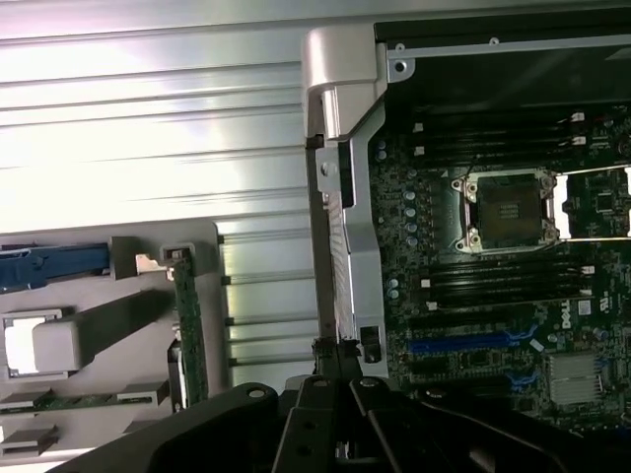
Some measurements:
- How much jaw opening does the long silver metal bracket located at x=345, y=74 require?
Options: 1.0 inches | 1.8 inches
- 1.8 inches
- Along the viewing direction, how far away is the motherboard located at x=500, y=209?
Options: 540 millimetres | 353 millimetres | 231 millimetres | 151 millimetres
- 353 millimetres
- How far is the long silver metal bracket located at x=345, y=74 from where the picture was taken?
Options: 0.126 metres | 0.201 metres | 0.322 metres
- 0.201 metres
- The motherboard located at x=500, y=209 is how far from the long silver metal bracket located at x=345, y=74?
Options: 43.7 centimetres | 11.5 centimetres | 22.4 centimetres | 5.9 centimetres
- 22.4 centimetres
